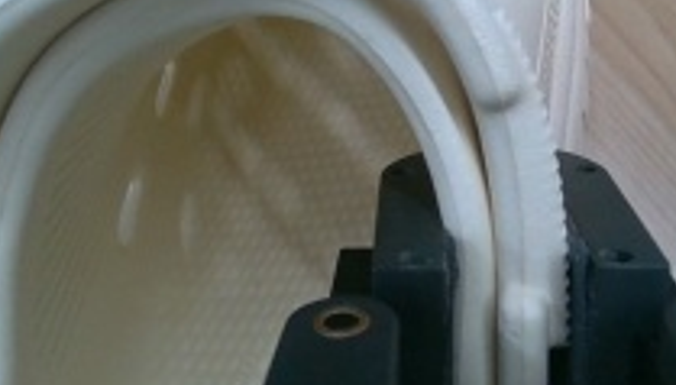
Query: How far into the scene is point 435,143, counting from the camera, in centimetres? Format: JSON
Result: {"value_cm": 7.8}
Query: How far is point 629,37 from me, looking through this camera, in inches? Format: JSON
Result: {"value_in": 8.2}
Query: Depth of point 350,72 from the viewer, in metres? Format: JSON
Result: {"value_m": 0.163}
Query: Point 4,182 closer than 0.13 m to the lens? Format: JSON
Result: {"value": true}
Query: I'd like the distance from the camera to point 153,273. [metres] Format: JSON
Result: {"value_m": 0.140}
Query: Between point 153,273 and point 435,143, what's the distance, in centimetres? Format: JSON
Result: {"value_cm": 8.0}
